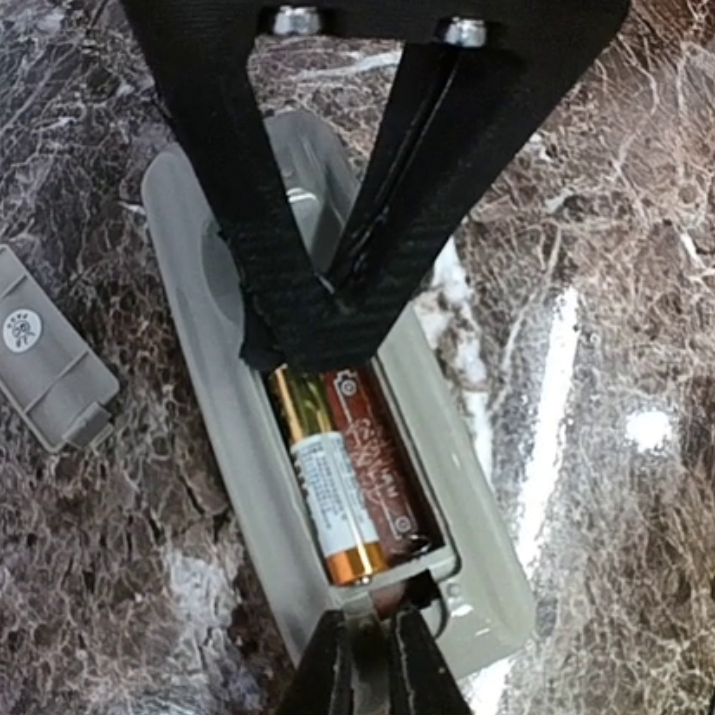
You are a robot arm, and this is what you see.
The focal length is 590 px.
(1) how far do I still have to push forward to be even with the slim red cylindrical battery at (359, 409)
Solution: The slim red cylindrical battery at (359, 409) is 3.4 cm ahead.
